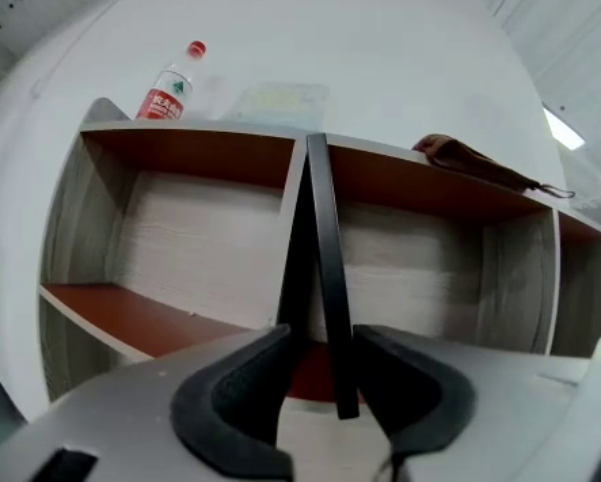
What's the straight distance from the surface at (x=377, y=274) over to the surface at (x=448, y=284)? The actual distance between the surface at (x=377, y=274) and the surface at (x=448, y=284) is close to 0.118 metres.
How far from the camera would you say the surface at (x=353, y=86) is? The camera's distance to the surface at (x=353, y=86) comes out to 0.312 metres.
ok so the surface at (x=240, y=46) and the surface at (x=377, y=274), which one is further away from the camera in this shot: Between the surface at (x=240, y=46) and the surface at (x=377, y=274), the more distant from the lens is the surface at (x=240, y=46).
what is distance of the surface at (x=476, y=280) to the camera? The surface at (x=476, y=280) lies at roughly 0.262 metres from the camera.
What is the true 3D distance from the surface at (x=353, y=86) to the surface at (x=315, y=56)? Taking depth into account, the surface at (x=353, y=86) and the surface at (x=315, y=56) are 0.117 metres apart.
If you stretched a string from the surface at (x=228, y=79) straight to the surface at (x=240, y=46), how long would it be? The Euclidean distance from the surface at (x=228, y=79) to the surface at (x=240, y=46) measures 0.116 metres.
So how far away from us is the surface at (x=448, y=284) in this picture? In camera coordinates, the surface at (x=448, y=284) has a depth of 0.266 metres.
